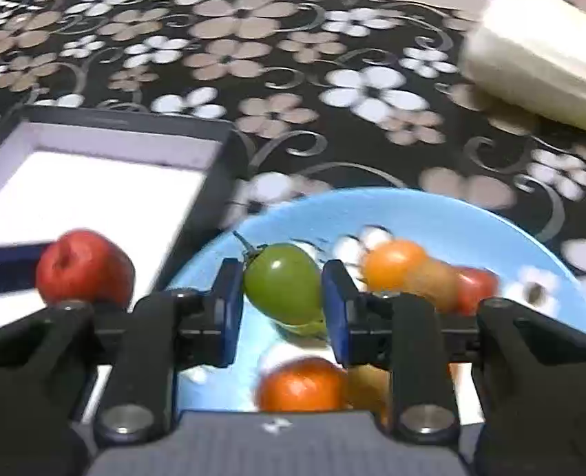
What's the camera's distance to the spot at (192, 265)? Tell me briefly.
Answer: That's 24.3 centimeters.
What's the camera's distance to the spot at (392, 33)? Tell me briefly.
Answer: That's 43.2 centimeters.
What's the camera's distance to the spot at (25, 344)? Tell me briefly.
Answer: That's 7.9 centimeters.
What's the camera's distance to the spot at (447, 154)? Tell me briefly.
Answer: That's 33.0 centimeters.
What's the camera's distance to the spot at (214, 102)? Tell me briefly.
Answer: That's 38.5 centimeters.
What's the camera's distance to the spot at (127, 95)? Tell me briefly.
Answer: That's 40.0 centimeters.
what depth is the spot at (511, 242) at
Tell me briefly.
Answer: About 24.1 centimeters.
